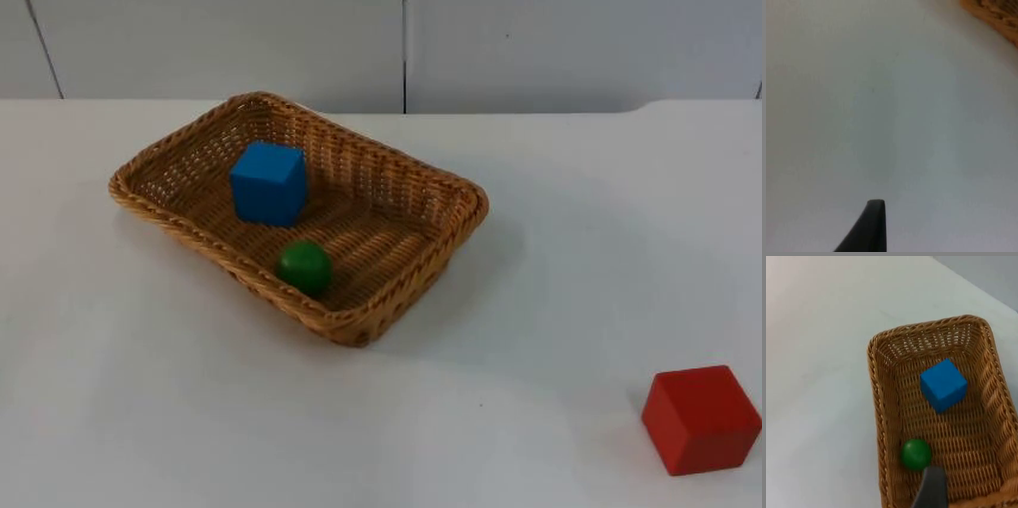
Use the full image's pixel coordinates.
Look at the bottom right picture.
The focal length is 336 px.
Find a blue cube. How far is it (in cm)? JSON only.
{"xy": [943, 384], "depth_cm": 47.4}
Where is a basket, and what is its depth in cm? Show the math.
Location: (876, 395)
Opposite edges: (877, 433), (1015, 409)
Size in pixels = sqrt((1015 - 877)**2 + (433 - 409)**2) = 140 px
True size ~ 18.9 cm
Distance = focal length * true size / size in pixels = 336 * 18.9 / 140 = 45.4 cm
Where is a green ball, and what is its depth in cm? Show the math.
Location: (915, 454)
Opposite edges: (916, 439), (916, 471)
Size in pixels = 471 - 439 = 32 px
True size ~ 4.4 cm
Distance = focal length * true size / size in pixels = 336 * 4.4 / 32 = 46.2 cm
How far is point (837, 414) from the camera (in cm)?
53.2
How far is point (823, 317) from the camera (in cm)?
62.4
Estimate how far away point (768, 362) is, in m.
0.578
